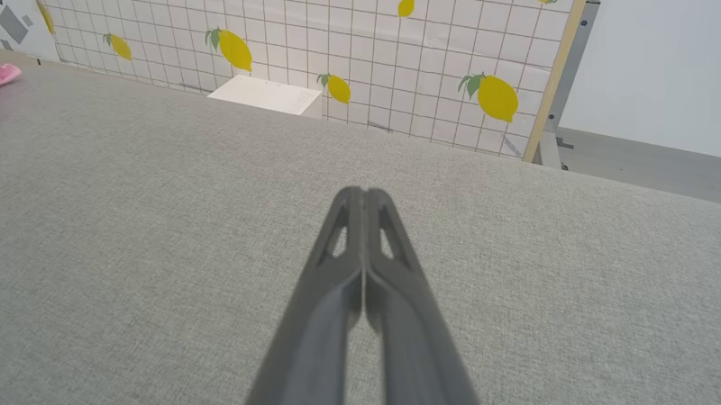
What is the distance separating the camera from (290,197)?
1.101 ft

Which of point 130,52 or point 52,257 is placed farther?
point 130,52

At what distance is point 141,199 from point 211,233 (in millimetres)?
69

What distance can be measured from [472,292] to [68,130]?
37.2 centimetres

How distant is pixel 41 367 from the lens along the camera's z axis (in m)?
0.225

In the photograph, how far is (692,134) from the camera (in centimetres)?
96.2

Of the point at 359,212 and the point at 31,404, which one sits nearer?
the point at 359,212

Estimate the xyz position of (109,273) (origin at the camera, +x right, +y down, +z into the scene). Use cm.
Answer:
(-15.3, 4.3, 27.0)

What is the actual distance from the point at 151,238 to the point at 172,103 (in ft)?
0.728

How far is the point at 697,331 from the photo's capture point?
26.8cm

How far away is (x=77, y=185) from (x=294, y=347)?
0.336 m

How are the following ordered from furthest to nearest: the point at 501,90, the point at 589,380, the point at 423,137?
the point at 423,137 → the point at 501,90 → the point at 589,380

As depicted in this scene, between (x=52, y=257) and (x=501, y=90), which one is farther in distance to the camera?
(x=501, y=90)

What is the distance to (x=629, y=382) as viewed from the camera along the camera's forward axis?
23.9 centimetres

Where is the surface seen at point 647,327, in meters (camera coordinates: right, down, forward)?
(0.165, 0.072, 0.267)

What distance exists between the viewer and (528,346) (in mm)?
250

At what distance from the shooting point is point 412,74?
88.5cm

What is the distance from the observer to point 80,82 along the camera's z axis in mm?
493

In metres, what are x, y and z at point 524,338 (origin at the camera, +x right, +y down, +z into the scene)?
(0.090, 0.074, 0.255)

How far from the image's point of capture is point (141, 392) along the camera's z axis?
21.9 centimetres

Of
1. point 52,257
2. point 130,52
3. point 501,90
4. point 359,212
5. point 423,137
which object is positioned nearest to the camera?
point 359,212

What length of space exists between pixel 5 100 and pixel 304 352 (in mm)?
537

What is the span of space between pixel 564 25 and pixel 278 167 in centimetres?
63.2
